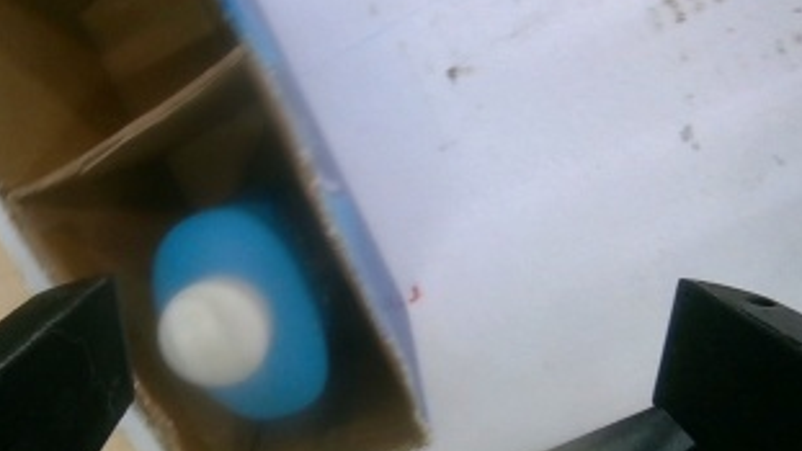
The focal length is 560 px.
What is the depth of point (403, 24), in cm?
32.0
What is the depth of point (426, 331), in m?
0.37
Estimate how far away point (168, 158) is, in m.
0.34
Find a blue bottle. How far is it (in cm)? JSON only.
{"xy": [241, 344], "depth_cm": 16.3}
